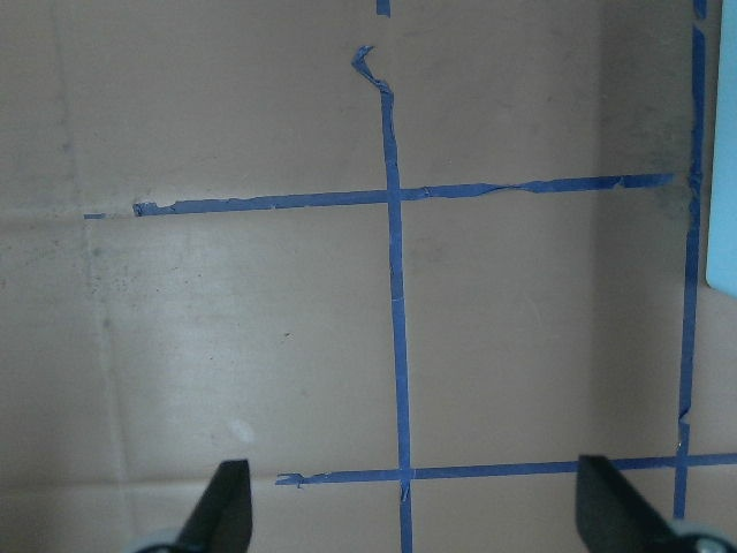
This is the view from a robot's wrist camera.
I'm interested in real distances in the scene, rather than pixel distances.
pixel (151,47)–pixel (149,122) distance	5.6 centimetres
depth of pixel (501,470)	46.6 centimetres
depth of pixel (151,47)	40.7 centimetres
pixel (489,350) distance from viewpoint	44.6 centimetres
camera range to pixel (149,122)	41.7 centimetres
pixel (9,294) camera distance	44.3 centimetres
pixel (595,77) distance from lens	40.7 centimetres
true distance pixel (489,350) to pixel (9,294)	40.4 centimetres
